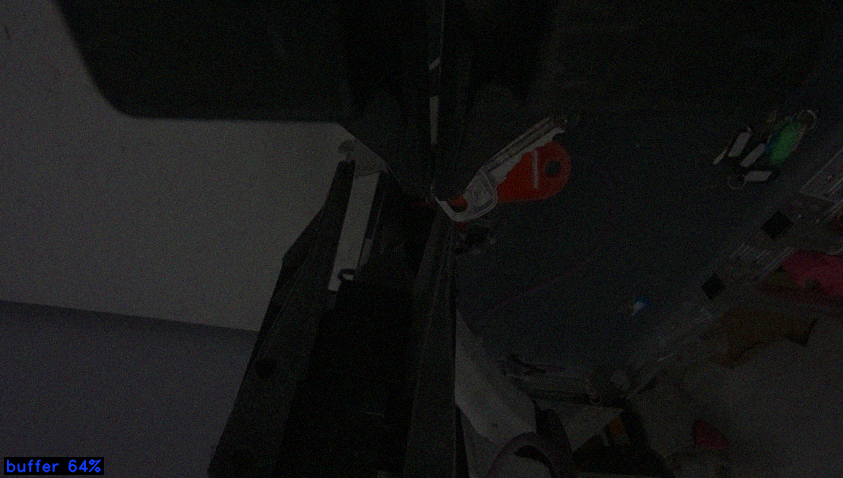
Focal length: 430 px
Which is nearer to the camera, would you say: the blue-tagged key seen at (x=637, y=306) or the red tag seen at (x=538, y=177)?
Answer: the red tag
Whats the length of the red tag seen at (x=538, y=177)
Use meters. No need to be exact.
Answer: roughly 0.03 m
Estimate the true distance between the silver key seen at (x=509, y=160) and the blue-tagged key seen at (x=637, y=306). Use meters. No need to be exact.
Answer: roughly 0.61 m
